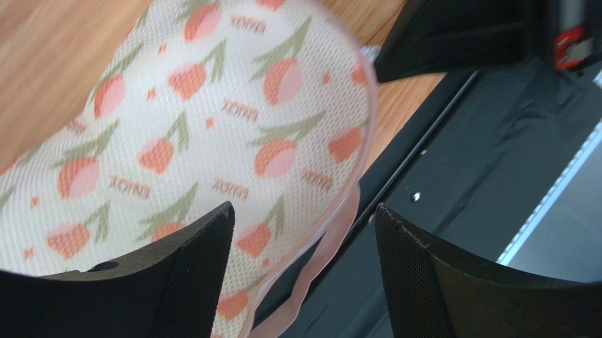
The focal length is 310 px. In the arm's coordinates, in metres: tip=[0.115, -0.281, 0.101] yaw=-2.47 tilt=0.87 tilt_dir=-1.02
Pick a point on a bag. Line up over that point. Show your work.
Bag: at (212, 120)
Where the gripper would land: (294, 201)
Error right in the picture: about -0.050 m
Error up in the picture: about 0.049 m
Picture right, in the arm's axes = (cos(yaw), sin(yaw)) = (cos(-2.47), sin(-2.47)) = (-0.783, -0.622)
Picture up, in the arm's axes = (-sin(yaw), cos(yaw)) = (0.622, -0.783)
Move = error right * picture right + error up * picture up = -0.050 * (-0.783, -0.622) + 0.049 * (0.622, -0.783) = (0.070, -0.007) m
Goal = tip + move = (0.115, -0.281) + (0.070, -0.007) = (0.185, -0.288) m
Length of the move = sqrt(0.070^2 + (-0.007)^2) = 0.070 m
Already lined up (within 0.02 m)? 0.070 >= 0.02, so no
